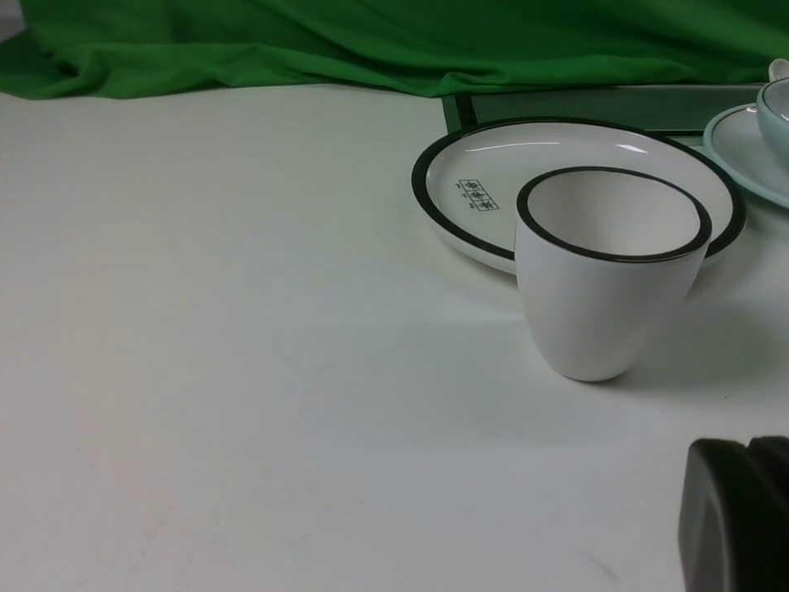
Is the breadth of the black-rimmed cup @ (615, 228) smaller than 150 mm? (yes/no) -> Yes.
Need depth of the black-rimmed cup @ (615, 228) from the camera. -> Around 330 mm.
